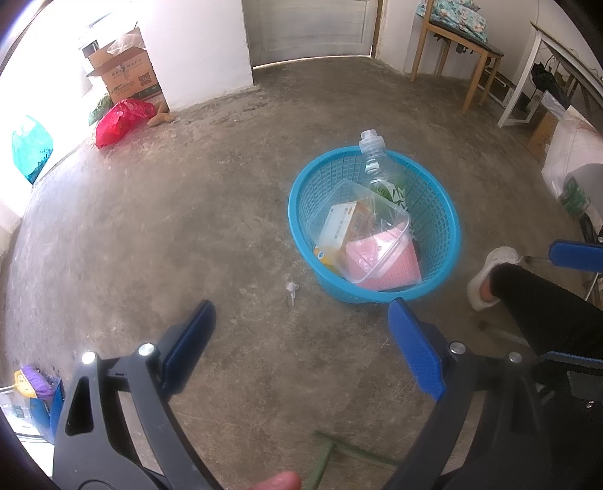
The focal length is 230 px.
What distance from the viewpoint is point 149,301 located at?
17.77 inches

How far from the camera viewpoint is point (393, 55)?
96.8cm

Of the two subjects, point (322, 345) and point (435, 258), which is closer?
point (435, 258)

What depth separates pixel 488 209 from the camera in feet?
1.87

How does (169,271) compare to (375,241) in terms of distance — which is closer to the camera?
(375,241)

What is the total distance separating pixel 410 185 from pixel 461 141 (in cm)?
65.4

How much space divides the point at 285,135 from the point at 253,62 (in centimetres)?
67.1

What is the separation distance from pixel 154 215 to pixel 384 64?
1444mm

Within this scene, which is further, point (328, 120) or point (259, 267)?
point (328, 120)

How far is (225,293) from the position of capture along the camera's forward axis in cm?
46.7

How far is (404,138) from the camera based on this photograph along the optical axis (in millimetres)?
698

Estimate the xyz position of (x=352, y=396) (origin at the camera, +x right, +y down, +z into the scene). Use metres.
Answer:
(0.097, 0.303, 0.368)

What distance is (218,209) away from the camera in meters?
0.56

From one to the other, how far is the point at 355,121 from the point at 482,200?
52.2 centimetres

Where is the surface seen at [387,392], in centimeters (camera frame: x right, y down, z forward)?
(16.8, 30.4, 36.7)

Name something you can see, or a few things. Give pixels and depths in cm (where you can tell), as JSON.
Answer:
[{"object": "bottle", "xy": [371, 158], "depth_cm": 32.2}, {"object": "small white scrap", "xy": [291, 289], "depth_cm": 46.8}, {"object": "blue basket", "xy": [302, 211]}]

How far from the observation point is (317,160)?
33.7 cm

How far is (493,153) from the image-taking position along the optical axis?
0.71m
